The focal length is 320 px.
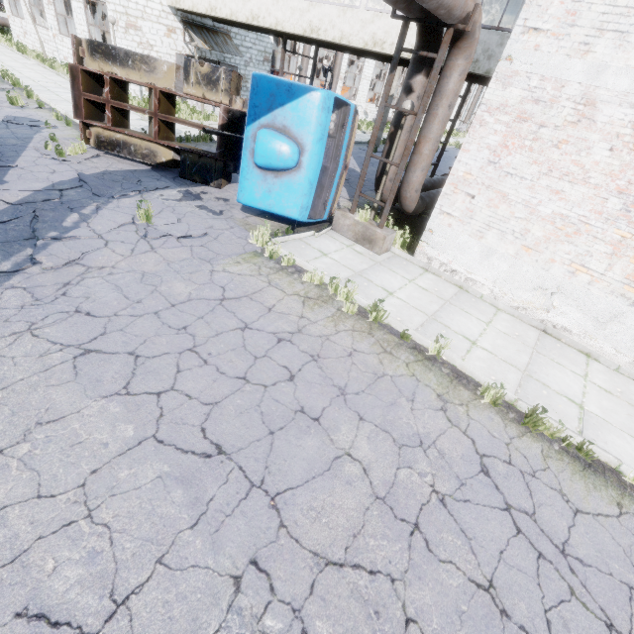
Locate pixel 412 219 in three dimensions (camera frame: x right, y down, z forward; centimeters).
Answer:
(314, -320, 1040)

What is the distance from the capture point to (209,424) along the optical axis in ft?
12.7

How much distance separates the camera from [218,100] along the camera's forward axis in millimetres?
8992

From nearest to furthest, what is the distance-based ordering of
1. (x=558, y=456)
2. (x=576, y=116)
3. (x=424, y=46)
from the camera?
1. (x=558, y=456)
2. (x=576, y=116)
3. (x=424, y=46)

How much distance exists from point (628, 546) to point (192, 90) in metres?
12.8

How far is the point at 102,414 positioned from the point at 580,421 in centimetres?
711

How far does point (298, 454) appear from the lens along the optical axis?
12.6 feet

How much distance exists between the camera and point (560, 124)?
6062 millimetres

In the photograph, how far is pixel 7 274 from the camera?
514 centimetres

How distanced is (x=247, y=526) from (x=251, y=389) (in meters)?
1.67

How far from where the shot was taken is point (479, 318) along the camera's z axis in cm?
723

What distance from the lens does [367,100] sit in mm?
38500

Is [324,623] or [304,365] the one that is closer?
[324,623]

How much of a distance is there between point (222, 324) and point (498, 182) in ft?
21.8

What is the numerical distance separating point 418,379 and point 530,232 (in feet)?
14.9

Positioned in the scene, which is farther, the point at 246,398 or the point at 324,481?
the point at 246,398

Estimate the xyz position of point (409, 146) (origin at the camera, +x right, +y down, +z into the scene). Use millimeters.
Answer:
(2172, -4007, 7434)

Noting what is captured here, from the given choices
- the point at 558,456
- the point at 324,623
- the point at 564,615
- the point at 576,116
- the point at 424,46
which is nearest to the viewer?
the point at 324,623

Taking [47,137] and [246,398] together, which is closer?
[246,398]

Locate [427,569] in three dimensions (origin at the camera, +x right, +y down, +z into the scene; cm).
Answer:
(111, 253, 318)

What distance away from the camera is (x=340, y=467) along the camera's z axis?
3.81 meters

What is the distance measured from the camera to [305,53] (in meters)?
23.5

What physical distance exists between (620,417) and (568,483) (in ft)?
7.84
